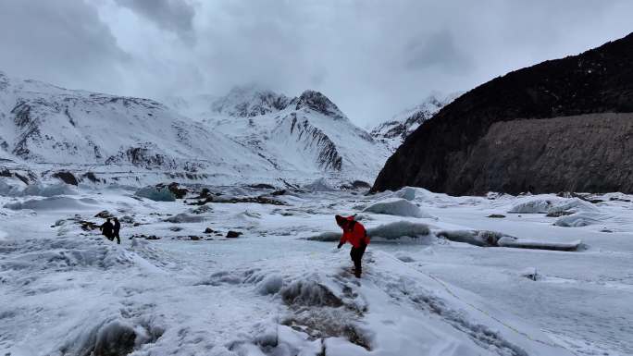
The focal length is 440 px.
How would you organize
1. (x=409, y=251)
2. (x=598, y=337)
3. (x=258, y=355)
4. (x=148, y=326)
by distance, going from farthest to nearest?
(x=409, y=251) → (x=598, y=337) → (x=148, y=326) → (x=258, y=355)

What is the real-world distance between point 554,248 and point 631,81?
43.8 metres

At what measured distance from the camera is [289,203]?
53.0m

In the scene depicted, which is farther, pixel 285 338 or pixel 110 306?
pixel 110 306

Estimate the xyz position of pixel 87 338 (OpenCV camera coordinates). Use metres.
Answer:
(-2.78, 1.95, 5.28)

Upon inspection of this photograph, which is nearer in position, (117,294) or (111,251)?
(117,294)

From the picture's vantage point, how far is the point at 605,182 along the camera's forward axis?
38969 millimetres

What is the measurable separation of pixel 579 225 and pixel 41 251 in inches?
795

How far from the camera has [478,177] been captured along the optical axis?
51.3 metres

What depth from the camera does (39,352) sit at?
5301 millimetres

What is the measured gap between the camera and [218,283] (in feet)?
24.0

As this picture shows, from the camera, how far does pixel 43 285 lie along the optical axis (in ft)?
28.1

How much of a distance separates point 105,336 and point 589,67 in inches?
2465

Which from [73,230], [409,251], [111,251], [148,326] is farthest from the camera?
[73,230]

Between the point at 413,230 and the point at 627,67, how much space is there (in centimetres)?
4722

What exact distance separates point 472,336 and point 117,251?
8.92 meters

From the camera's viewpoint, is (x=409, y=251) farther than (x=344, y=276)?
Yes

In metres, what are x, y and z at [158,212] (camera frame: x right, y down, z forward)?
(-14.05, 3.05, 38.75)

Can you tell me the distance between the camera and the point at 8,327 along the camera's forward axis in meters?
6.34

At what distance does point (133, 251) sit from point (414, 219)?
13.2 meters

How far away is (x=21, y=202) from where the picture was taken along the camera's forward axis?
1473 inches

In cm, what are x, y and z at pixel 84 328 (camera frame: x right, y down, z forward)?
(-293, 190, 549)

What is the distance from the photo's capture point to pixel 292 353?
4594 mm
